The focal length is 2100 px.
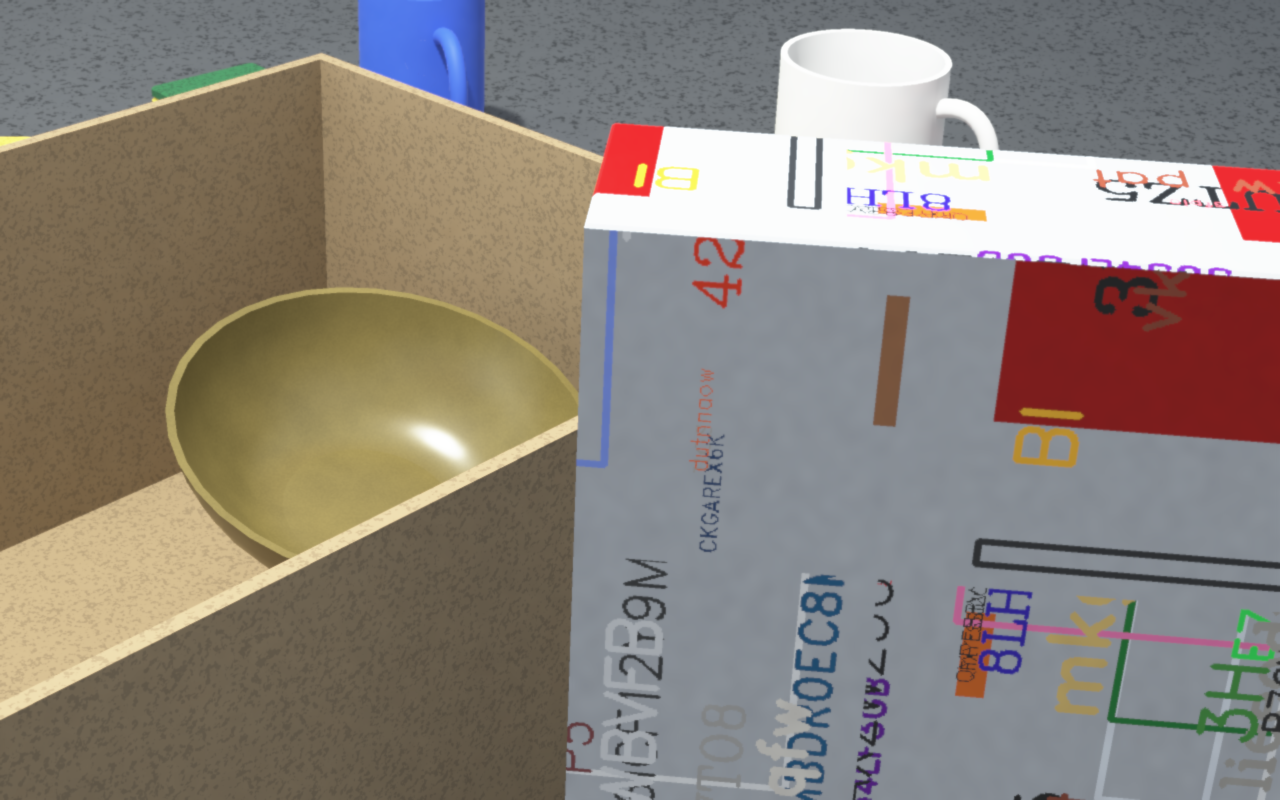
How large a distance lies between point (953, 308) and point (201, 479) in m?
0.386

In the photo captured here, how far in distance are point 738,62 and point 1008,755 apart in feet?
3.278

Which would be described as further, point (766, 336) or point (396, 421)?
point (396, 421)

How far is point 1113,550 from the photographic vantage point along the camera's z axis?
1.473ft

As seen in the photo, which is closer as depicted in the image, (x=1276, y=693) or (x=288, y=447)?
(x=1276, y=693)

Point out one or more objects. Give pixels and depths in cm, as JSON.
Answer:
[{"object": "bowl", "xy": [348, 410], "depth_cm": 81.2}]

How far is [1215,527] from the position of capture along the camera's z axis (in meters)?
0.444

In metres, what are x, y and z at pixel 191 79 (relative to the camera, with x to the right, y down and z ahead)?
(-0.266, -0.190, 1.246)

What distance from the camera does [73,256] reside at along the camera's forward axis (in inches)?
32.47

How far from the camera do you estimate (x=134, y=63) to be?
1372mm

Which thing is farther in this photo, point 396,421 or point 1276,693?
point 396,421

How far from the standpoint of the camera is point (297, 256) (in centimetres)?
91.8

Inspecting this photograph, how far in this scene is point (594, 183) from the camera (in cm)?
80.5

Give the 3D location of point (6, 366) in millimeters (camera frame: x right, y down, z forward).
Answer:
(-247, -13, 818)

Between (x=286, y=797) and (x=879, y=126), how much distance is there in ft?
2.072

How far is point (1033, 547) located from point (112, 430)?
519mm

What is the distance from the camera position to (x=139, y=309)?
2.821 ft

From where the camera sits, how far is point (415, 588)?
1.909ft
